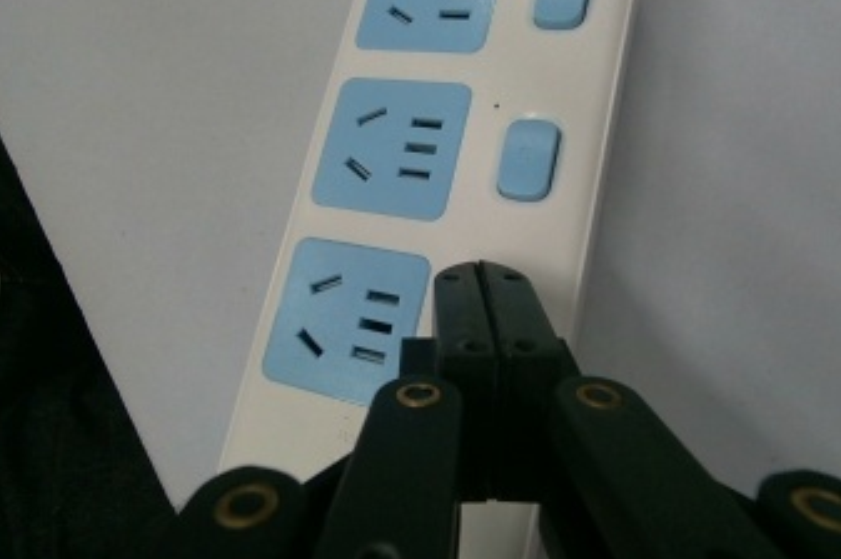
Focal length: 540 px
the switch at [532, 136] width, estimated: 0.012 m
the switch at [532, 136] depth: 0.117 m
